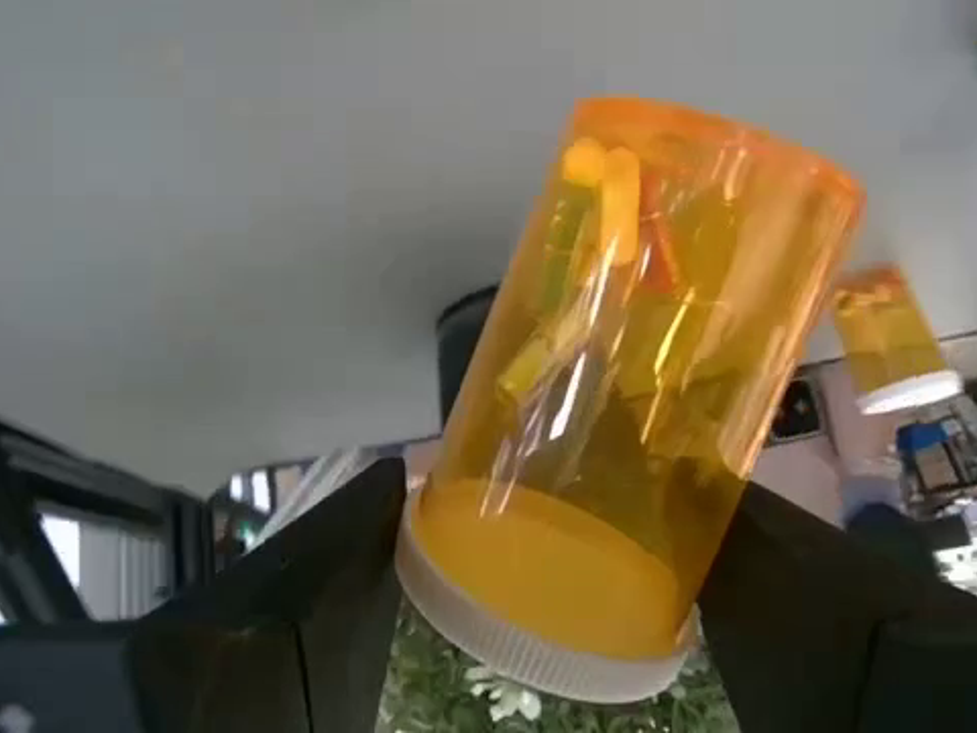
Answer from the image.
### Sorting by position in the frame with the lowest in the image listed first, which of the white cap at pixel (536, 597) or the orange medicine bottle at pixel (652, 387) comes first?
the white cap

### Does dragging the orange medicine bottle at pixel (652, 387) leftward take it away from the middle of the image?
no

